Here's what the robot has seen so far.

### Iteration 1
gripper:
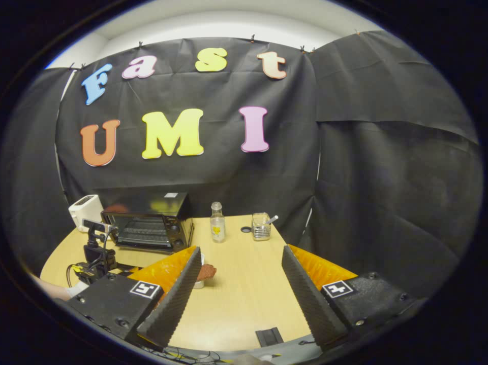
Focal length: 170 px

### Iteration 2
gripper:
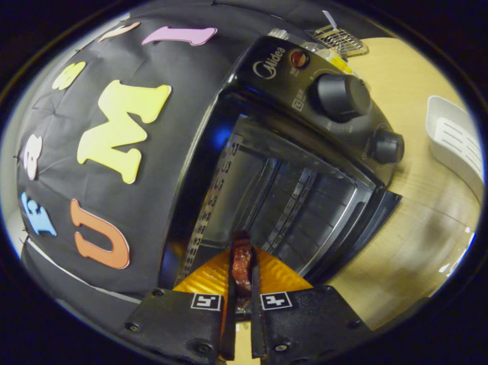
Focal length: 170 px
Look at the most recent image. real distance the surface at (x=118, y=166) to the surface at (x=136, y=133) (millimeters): 135
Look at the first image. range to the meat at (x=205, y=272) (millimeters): 351
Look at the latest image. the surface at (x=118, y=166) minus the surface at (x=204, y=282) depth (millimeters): 336
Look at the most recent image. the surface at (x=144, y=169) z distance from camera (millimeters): 432
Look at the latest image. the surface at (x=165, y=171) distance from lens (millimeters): 448
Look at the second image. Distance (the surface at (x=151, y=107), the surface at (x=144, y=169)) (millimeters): 228
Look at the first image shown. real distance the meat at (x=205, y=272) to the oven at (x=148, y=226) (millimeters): 377
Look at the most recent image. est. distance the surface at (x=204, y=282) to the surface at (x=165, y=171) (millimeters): 447
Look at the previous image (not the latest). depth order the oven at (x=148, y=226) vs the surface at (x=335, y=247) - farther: surface at (x=335, y=247)
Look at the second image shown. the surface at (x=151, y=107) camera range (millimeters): 397
